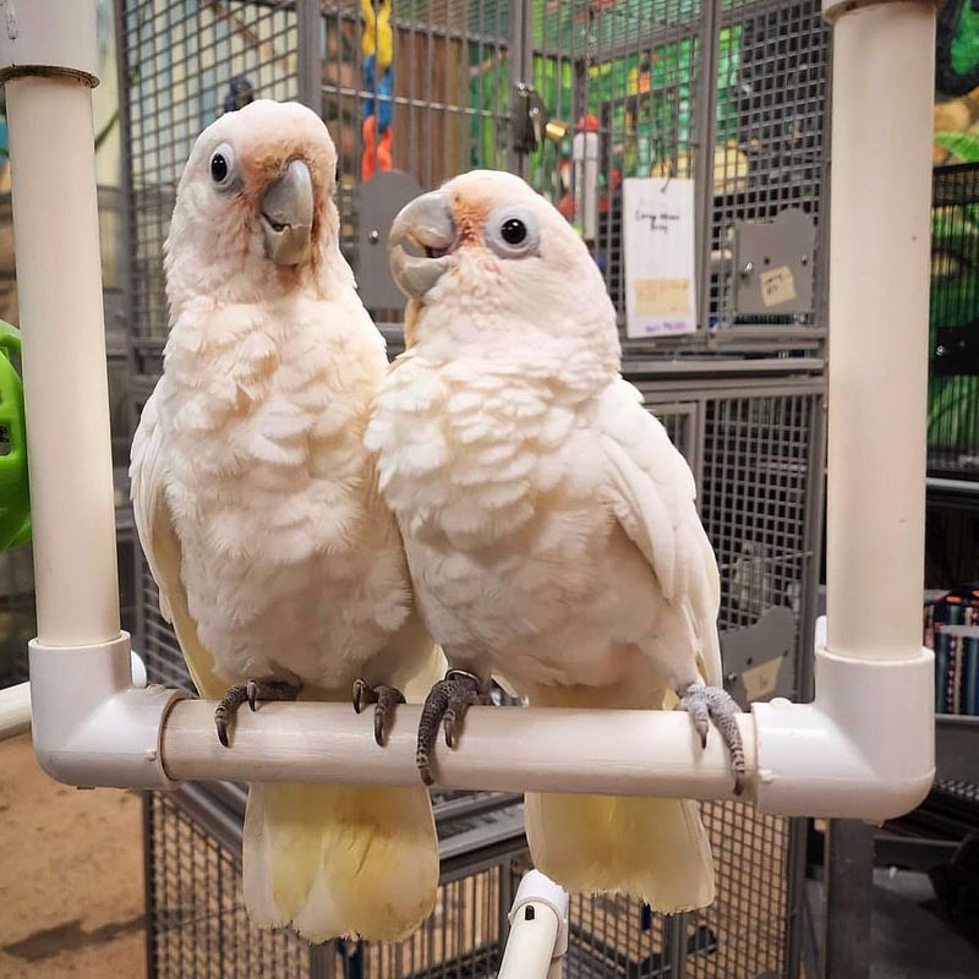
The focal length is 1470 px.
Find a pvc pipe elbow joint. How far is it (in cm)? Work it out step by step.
Position in the image: (849, 742)
Edge pixels: (756, 798), (933, 690)
Apparent size = √((933 - 756)² + (798 - 690)²) = 207 px
Physical size ≈ 7.2 cm
Distance from the camera = focal length × physical size / apparent size = 1470 × 7.2 / 207 = 51.1 cm
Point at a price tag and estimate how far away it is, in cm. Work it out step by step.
Position in the image: (658, 256)
Edge pixels: (657, 178), (660, 335)
Apparent size = √((660 - 657)² + (335 - 178)²) = 157 px
Physical size ≈ 10.9 cm
Distance from the camera = focal length × physical size / apparent size = 1470 × 10.9 / 157 = 102.1 cm
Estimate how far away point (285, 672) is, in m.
0.65
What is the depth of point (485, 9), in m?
1.00
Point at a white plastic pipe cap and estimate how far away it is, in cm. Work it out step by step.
Position in the image: (546, 897)
Edge pixels: (525, 874), (567, 950)
Apparent size = √((567 - 525)² + (950 - 874)²) = 87 px
Physical size ≈ 4.3 cm
Distance from the camera = focal length × physical size / apparent size = 1470 × 4.3 / 87 = 72.7 cm
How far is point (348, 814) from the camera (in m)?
0.65
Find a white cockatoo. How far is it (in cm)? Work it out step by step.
Position in the image: (284, 510)
Edge pixels: (229, 113), (339, 933)
Apparent size = √((339 - 229)² + (933 - 113)²) = 827 px
Physical size ≈ 33.8 cm
Distance from the camera = focal length × physical size / apparent size = 1470 × 33.8 / 827 = 60.1 cm
